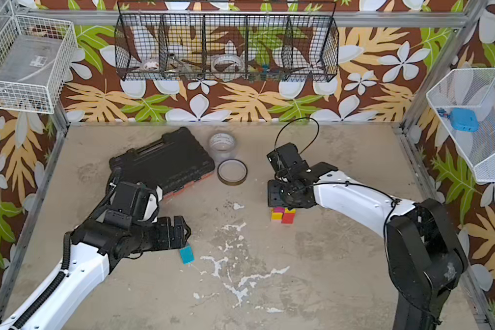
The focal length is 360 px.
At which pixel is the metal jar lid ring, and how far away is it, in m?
(229, 169), 1.105 m
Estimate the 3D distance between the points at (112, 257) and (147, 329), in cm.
34.8
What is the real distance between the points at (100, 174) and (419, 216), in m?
0.864
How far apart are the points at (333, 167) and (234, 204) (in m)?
0.393
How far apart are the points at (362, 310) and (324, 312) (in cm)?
9.1
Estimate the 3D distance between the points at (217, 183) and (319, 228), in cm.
31.7
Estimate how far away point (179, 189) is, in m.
1.022
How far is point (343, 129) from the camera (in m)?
1.229
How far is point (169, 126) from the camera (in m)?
1.271
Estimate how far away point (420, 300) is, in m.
0.508
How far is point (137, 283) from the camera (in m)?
0.889
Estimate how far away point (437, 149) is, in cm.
111.2
